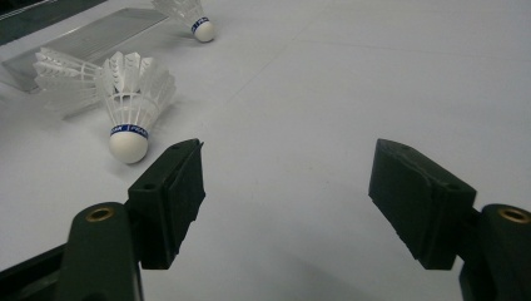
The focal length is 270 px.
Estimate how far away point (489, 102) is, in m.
0.20
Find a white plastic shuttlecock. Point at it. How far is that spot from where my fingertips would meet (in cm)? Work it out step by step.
Where the fingertips would meet: at (286, 171), depth ≈ 11.2 cm
White plastic shuttlecock: at (65, 78), depth ≈ 23.7 cm
Ahead = object depth - fingertip depth = 23.7 - 11.2 = 12.5 cm
Right of the fingertips ≈ -18.4 cm
Down from the fingertips ≈ -7.2 cm
Straight-line distance = √(ahead² + right² + down²) = √(12.5² + (-18.4)² + (-7.2)²) = 23.4 cm
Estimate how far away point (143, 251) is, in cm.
7.3
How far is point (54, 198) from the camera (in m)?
0.19
